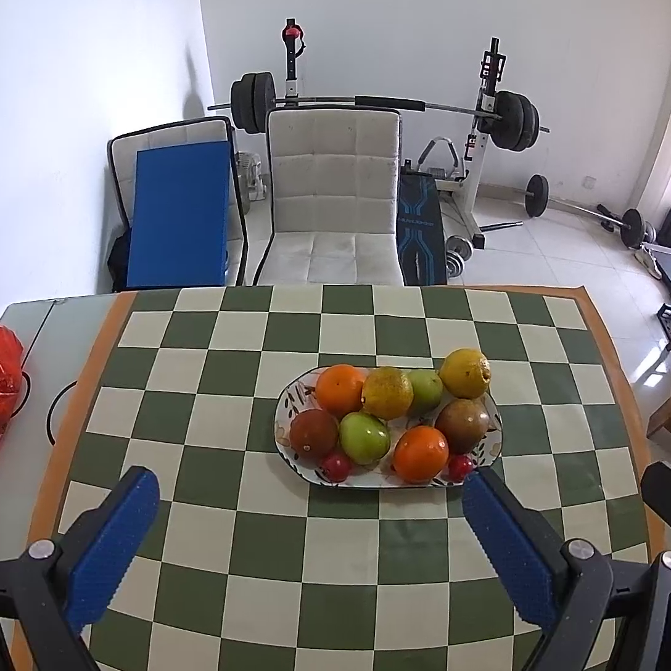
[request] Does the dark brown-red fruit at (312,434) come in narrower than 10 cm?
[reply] yes
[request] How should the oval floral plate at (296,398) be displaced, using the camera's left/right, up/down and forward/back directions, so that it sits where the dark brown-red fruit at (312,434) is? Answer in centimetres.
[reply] 1.9 cm to the right, 3.1 cm down and 7.0 cm back
